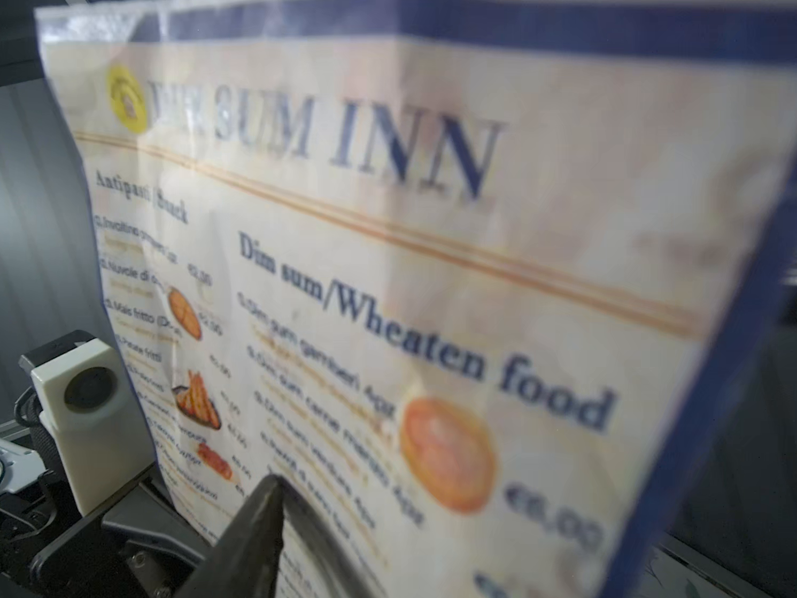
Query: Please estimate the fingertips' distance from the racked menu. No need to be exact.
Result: 8 cm
